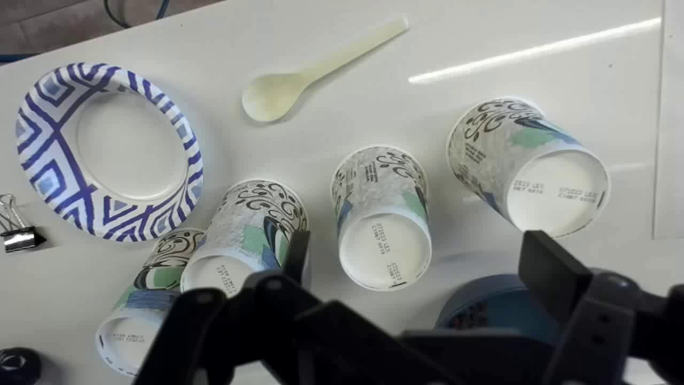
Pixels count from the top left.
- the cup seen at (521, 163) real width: 6.4 centimeters
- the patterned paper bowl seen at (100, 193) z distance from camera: 36.5 centimeters
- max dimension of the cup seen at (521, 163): 12.6 centimeters
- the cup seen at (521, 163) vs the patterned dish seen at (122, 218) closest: The cup
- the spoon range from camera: 32.4 centimeters
